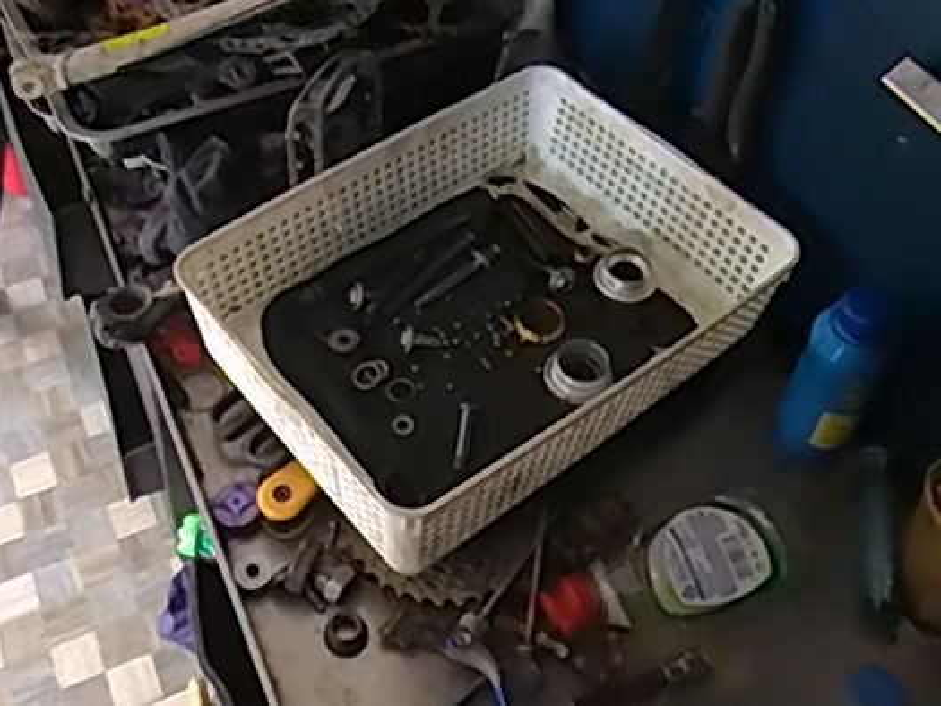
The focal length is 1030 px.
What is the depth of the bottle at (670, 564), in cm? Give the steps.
Endpoints: (556, 633), (774, 524)
True size ≈ 14.7 cm
Apparent size = √((774 − 556)² + (633 − 524)²) = 244 px
Depth = focal length × true size / apparent size = 1030 × 14.7 / 244 = 62.1 cm
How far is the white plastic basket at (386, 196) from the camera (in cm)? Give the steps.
Endpoints: (273, 432), (673, 145)
True size ≈ 32.7 cm
Apparent size = √((673 − 273)² + (432 − 145)²) = 492 px
Depth = focal length × true size / apparent size = 1030 × 32.7 / 492 = 68.5 cm
